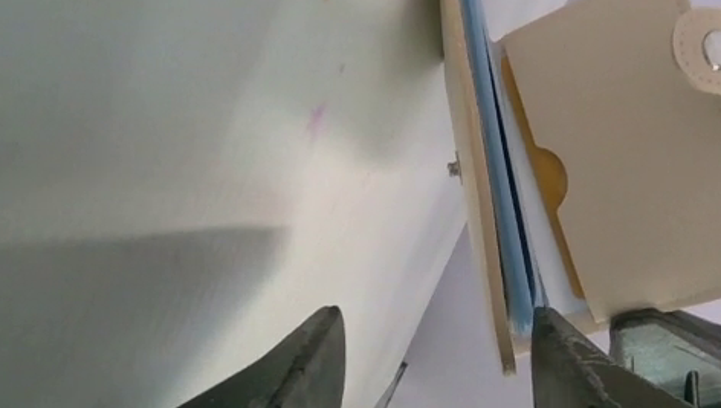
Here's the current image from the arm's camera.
Question: Distance from camera: which is greater, the spot at pixel 81,31 or the spot at pixel 63,396?
Answer: spot at pixel 63,396

Question: If I drew a straight line from the spot at pixel 492,365 to the spot at pixel 81,31, how long would it be in centimeters? Just the number.
Answer: 75.4

Question: Of the spot at pixel 341,28 and the spot at pixel 492,365, is the latter farther from the camera? Return a boolean.
Answer: True

Question: From this vantage point, how far off is the spot at pixel 523,378 in centimeters? Just the number.
Answer: 75.6

Question: depth from camera for the spot at pixel 258,332
(Unit: centimeters) Just the number.
Answer: 16.3

Question: The spot at pixel 523,378 to the spot at pixel 258,332, how far in centimeters? Just the number.
Answer: 65.7

Question: Depth of the spot at pixel 324,340 from the viewer in centimeters? Just the number.
Answer: 12.4

